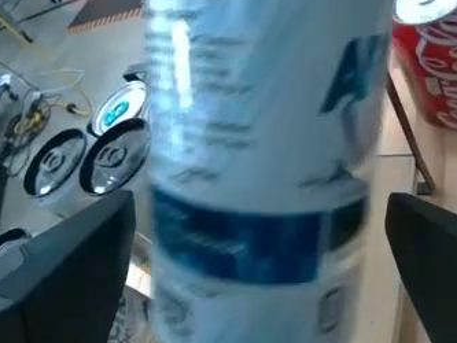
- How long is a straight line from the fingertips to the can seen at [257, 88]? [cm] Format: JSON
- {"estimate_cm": 3.6}
